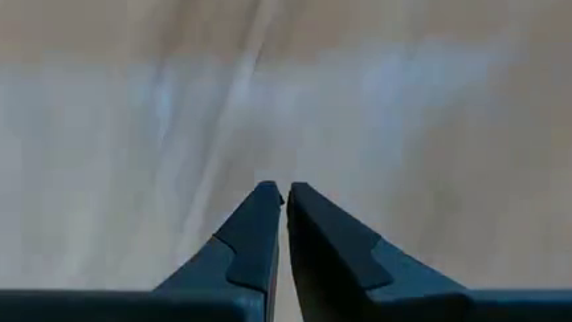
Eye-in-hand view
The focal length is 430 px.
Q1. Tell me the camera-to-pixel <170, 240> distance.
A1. Around 5.0 inches.

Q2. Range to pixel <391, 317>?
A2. Around 2.0 inches.

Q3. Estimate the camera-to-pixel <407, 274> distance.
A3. Around 2.5 inches.

